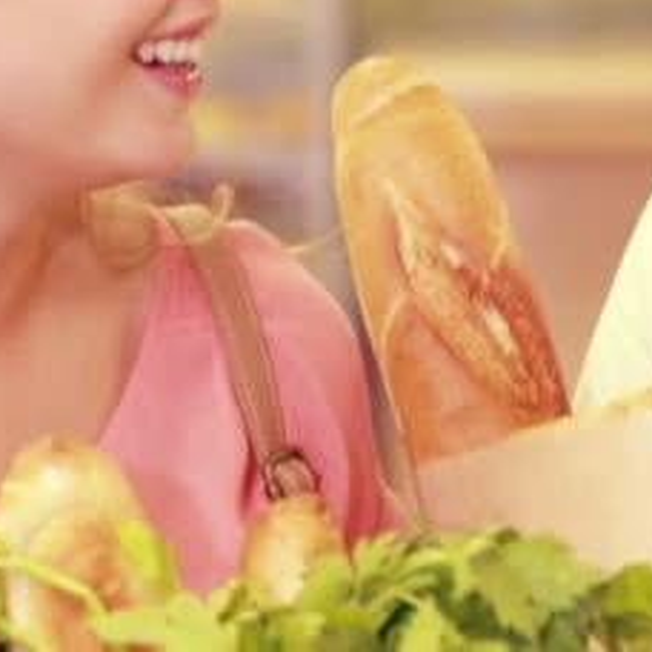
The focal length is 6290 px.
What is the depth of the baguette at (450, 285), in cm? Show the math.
Edges: (362, 59), (491, 442)
True span: about 15.7 cm
Apparent span = sqrt((491 - 362)^2 + (442 - 59)^2) = 404 px
Depth = focal length * true span / apparent span = 6290 * 15.7 / 404 = 244.4 cm
